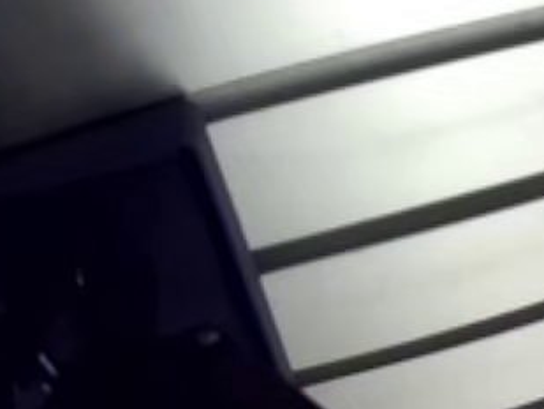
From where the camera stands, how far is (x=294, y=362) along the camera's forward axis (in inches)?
8.53

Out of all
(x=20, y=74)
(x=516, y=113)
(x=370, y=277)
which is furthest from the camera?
(x=370, y=277)

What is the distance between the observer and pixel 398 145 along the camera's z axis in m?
0.18

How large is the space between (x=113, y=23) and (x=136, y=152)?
1.44 inches

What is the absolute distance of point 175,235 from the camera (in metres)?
0.18

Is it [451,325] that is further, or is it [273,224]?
[451,325]

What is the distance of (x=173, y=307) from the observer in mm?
194

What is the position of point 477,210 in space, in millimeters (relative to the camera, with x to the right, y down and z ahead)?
(63, 2, 200)

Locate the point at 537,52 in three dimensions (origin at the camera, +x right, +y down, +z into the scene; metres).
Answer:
(0.075, -0.042, 0.175)

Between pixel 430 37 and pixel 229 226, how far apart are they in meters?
0.07

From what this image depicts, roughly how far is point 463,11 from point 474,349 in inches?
4.59

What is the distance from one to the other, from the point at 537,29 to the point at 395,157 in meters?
0.06

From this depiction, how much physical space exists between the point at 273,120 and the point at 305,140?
10mm

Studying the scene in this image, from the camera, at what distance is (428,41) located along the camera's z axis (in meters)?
0.18

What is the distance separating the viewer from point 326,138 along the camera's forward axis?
181 mm

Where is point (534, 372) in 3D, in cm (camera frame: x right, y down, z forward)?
(9.9, 6.2, 23.4)

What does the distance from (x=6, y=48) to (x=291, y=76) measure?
0.245 ft

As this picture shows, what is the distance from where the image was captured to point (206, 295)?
0.19 meters

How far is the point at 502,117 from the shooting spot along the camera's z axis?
18.3cm

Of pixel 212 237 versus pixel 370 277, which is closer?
pixel 212 237

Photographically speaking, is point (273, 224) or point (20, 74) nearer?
point (20, 74)

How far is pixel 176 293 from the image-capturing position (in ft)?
0.63

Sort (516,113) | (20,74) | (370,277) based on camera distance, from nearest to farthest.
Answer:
(20,74)
(516,113)
(370,277)
